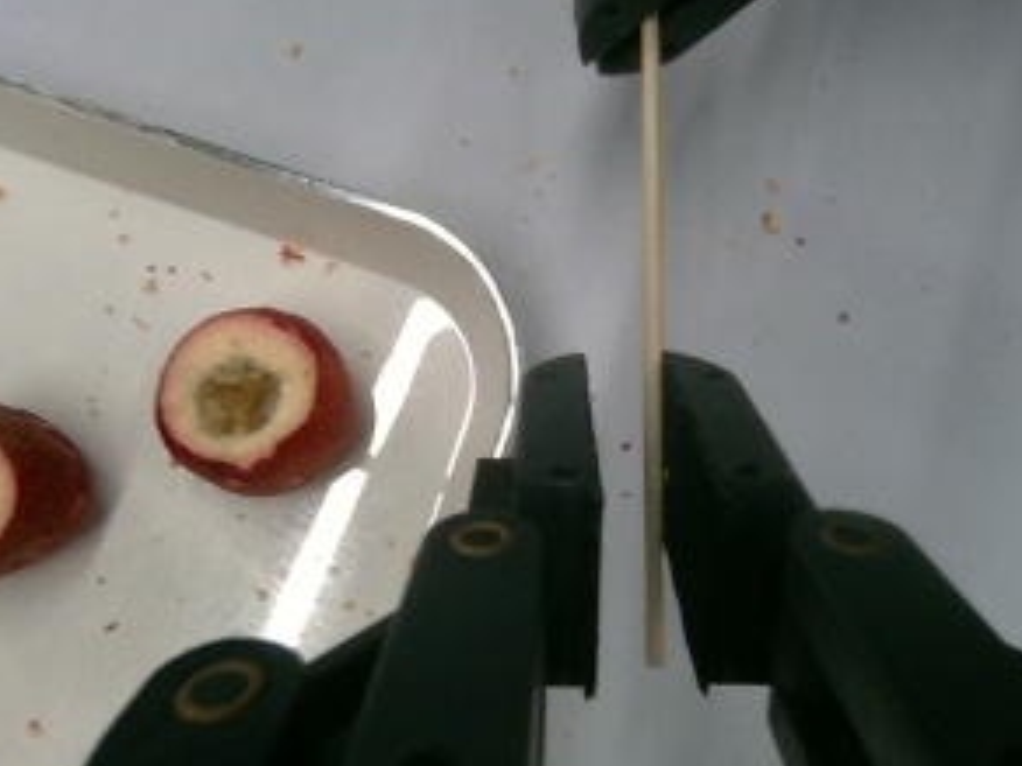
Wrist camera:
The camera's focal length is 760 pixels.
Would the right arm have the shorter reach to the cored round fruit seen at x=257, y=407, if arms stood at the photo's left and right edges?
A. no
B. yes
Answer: A
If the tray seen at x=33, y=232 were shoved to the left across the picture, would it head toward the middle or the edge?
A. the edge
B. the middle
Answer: A
